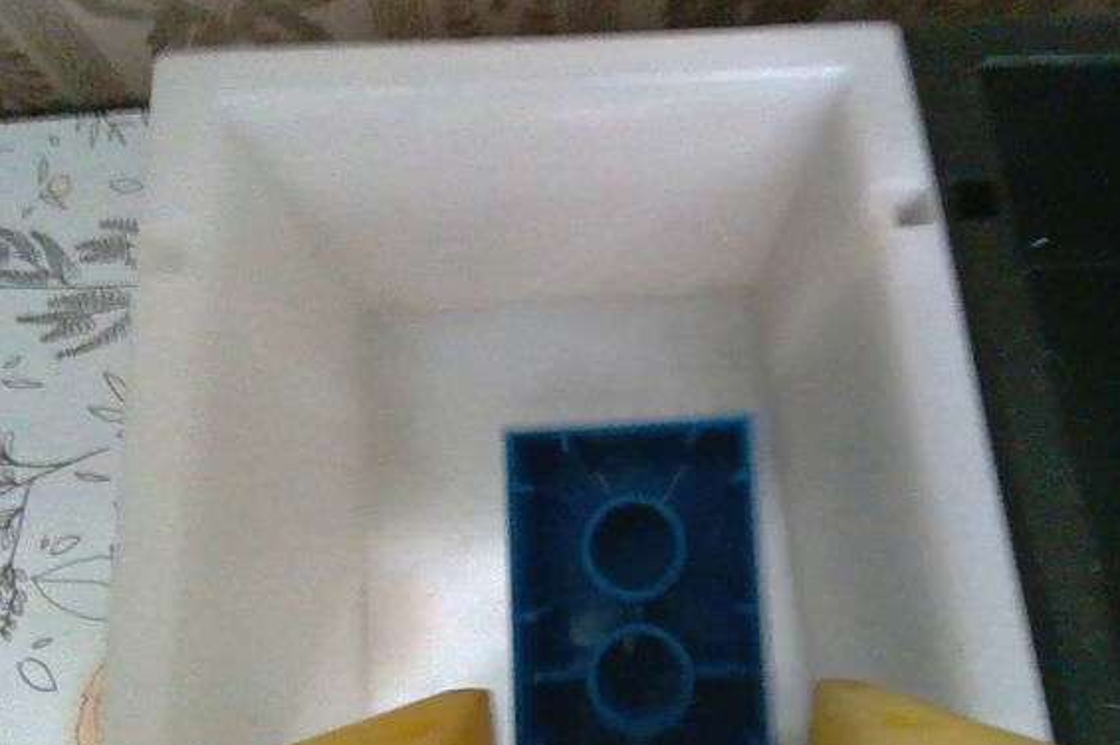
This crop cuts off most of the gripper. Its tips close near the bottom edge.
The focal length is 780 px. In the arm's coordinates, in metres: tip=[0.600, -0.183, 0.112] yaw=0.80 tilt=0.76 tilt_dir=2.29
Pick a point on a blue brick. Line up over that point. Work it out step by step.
Blue brick: pixel (637, 599)
Where the gripper would land: (652, 722)
Offset right in the picture ≈ -0.001 m
Offset up in the picture ≈ 0.016 m
Picture right, in the arm's axes = (cos(yaw), sin(yaw)) = (cos(0.80), sin(0.80)) = (0.697, 0.717)
Picture up, in the arm's axes = (-sin(yaw), cos(yaw)) = (-0.717, 0.697)
Move = offset right × picture right + offset up × picture up = -0.001 × (0.697, 0.717) + 0.016 × (-0.717, 0.697) = (-0.012, 0.010) m
Target = tip + move = (0.600, -0.183) + (-0.012, 0.010) = (0.588, -0.173) m
Distance to move = √((-0.012)² + 0.010²) = 0.016 m
Lined up already (within 0.02 m)? 0.016 < 0.02, so yes
